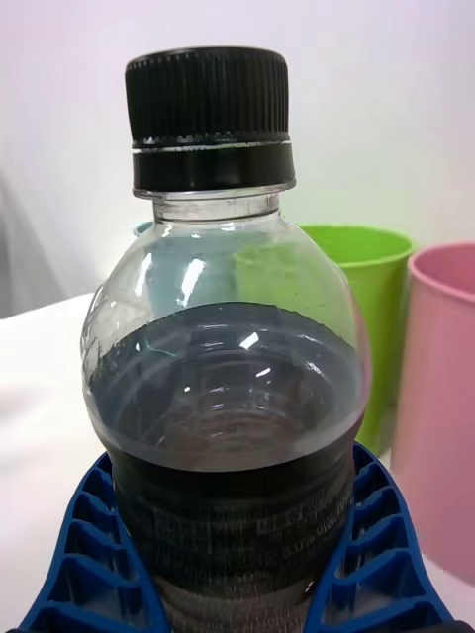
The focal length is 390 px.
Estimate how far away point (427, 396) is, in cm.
26.4
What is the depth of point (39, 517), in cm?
35.8
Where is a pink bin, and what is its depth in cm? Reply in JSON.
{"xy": [432, 458], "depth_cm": 27.3}
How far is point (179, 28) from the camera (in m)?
0.52
